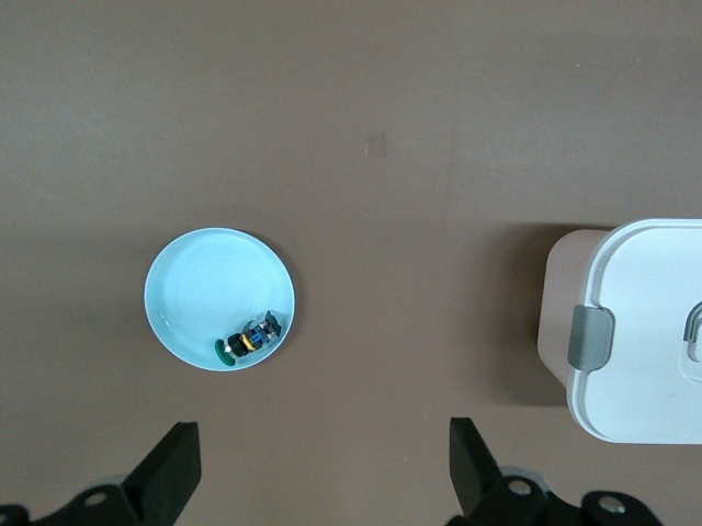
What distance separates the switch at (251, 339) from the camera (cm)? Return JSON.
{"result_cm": 51.5}

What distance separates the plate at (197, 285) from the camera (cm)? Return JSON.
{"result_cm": 53.7}

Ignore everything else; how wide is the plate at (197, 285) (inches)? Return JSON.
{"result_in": 7.3}

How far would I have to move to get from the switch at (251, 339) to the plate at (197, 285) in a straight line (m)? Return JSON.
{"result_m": 0.100}

